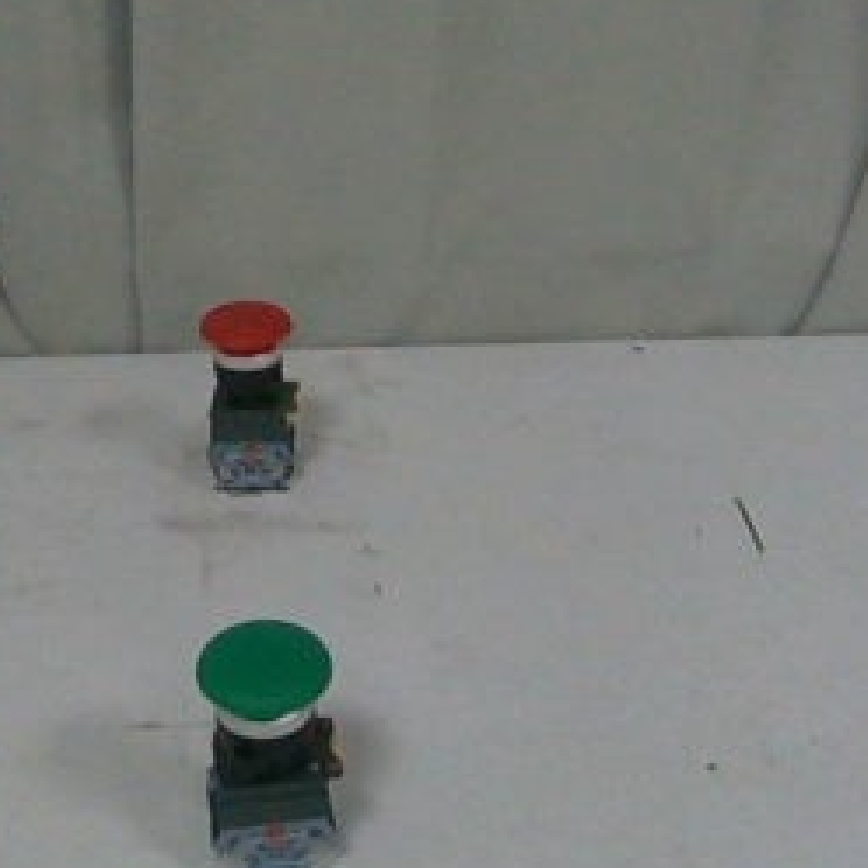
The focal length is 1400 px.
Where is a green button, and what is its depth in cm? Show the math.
Pixel: (264, 670)
Edges: (197, 672), (330, 672)
Size in pixels = 330 - 197 = 133 px
True size ~ 3.8 cm
Depth = focal length * true size / size in pixels = 1400 * 3.8 / 133 = 40.0 cm
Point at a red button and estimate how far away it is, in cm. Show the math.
Pixel: (246, 330)
Edges: (201, 329), (292, 329)
Size in pixels = 292 - 201 = 91 px
True size ~ 3.7 cm
Depth = focal length * true size / size in pixels = 1400 * 3.7 / 91 = 56.9 cm
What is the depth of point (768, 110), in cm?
63.0
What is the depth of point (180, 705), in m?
0.490
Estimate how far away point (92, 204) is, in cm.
65.2
